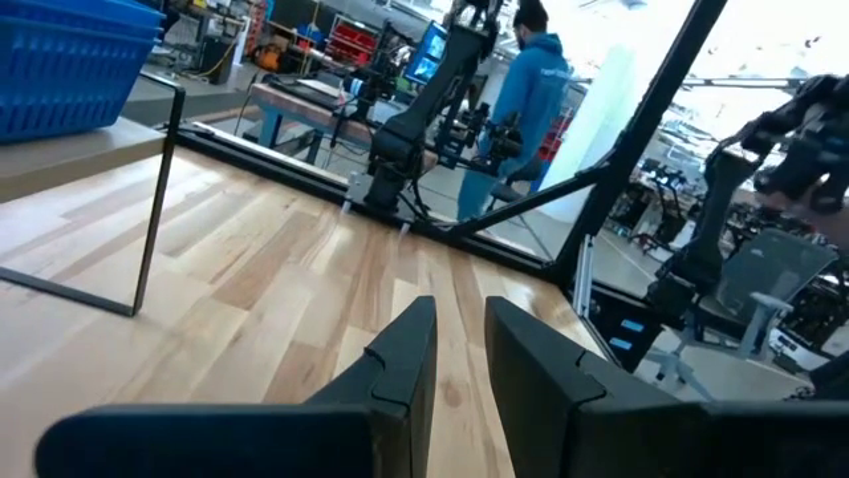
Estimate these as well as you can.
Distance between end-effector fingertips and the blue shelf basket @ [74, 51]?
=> ~21.8 cm
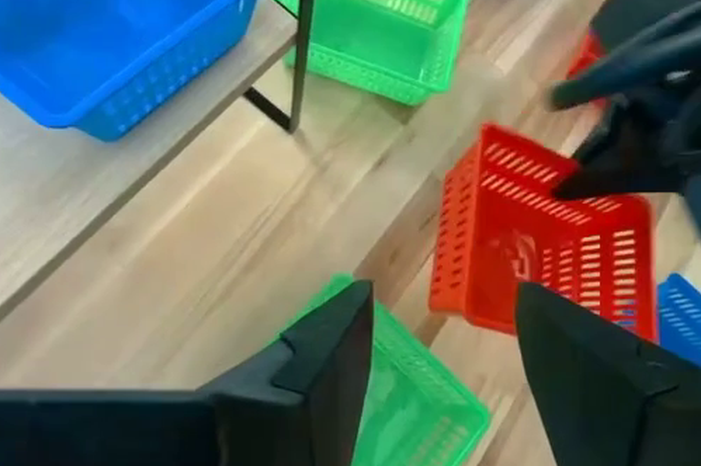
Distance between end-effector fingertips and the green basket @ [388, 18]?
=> ~39.1 cm
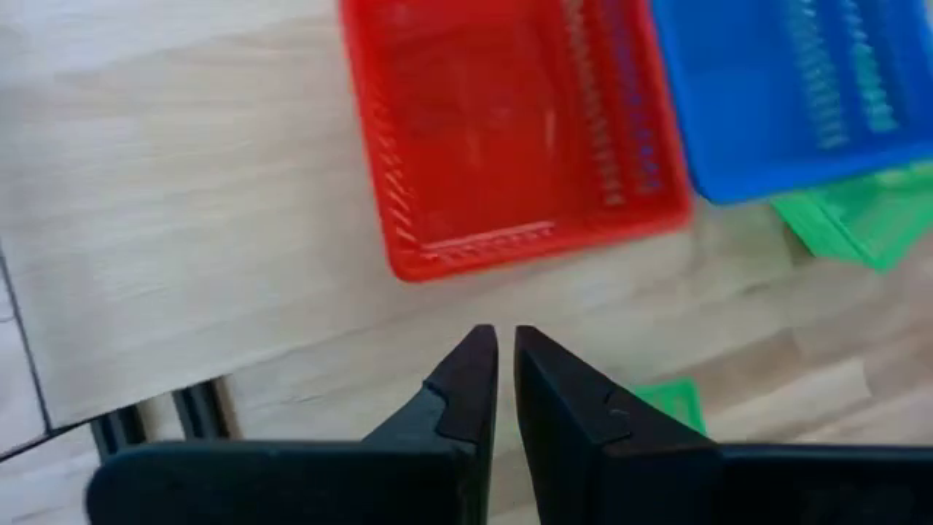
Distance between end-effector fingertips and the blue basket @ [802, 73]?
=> ~24.3 cm
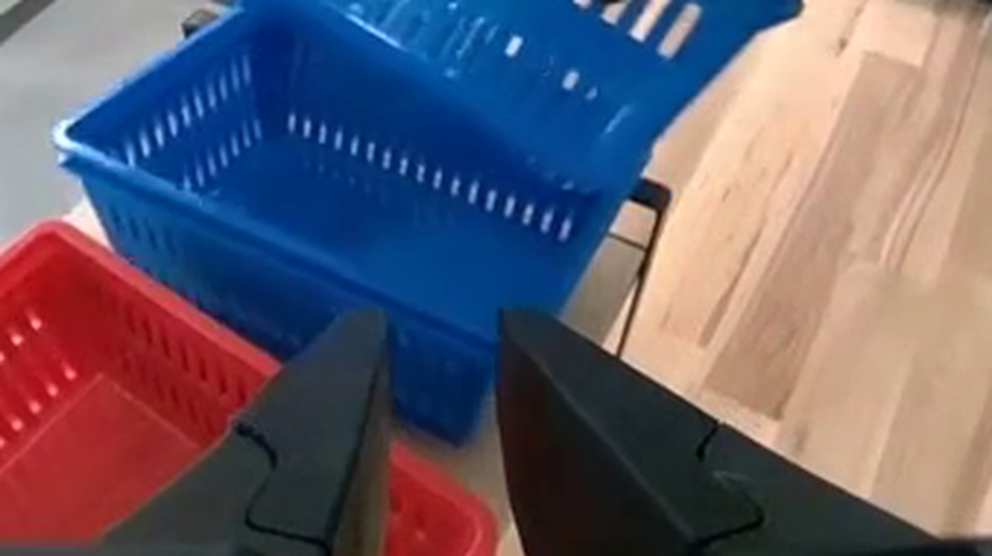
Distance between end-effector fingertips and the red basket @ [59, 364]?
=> ~21.0 cm
